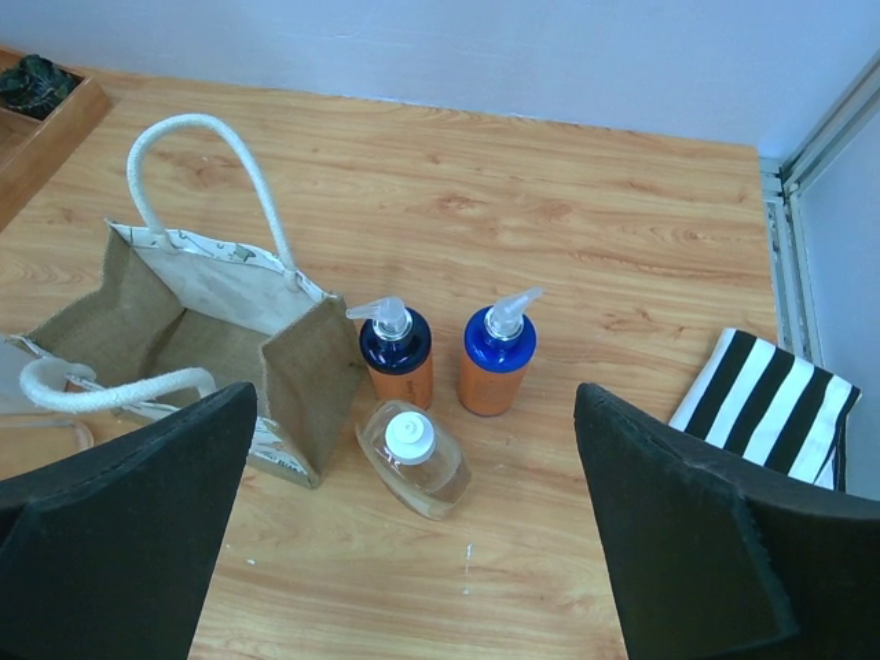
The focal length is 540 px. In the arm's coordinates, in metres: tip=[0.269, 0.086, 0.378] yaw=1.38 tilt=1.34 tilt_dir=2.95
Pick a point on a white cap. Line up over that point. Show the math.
White cap: at (410, 443)
Going straight down, the gripper lands at: (427, 537)
Gap right in the picture ≈ -0.009 m
Gap up in the picture ≈ 0.035 m
Picture right, in the arm's axes = (cos(yaw), sin(yaw)) = (cos(1.38), sin(1.38)) = (0.190, 0.982)
Picture up, in the arm's axes = (-sin(yaw), cos(yaw)) = (-0.982, 0.190)
Move = gap right · picture right + gap up · picture up = -0.009 · (0.190, 0.982) + 0.035 · (-0.982, 0.190) = (-0.036, -0.002) m
Target = tip + move = (0.269, 0.086) + (-0.036, -0.002) = (0.233, 0.084) m
Length of the move = √((-0.036)² + (-0.002)²) = 0.036 m
Lined up before the move (within 0.02 m)? 0.036 ≥ 0.02, so no
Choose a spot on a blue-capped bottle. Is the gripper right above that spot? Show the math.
Blue-capped bottle: at (499, 333)
Going straight down, the gripper lands at: (427, 537)
Gap right in the picture ≈ 0.052 m
Gap up in the picture ≈ 0.120 m
Picture right, in the arm's axes = (cos(yaw), sin(yaw)) = (cos(1.38), sin(1.38)) = (0.190, 0.982)
Picture up, in the arm's axes = (-sin(yaw), cos(yaw)) = (-0.982, 0.190)
Move = gap right · picture right + gap up · picture up = 0.052 · (0.190, 0.982) + 0.120 · (-0.982, 0.190) = (-0.108, 0.074) m
Target = tip + move = (0.269, 0.086) + (-0.108, 0.074) = (0.161, 0.160) m
Length of the move = √((-0.108)² + 0.074²) = 0.131 m
Lined up (within 0.02 m)? 0.131 ≥ 0.02, so no
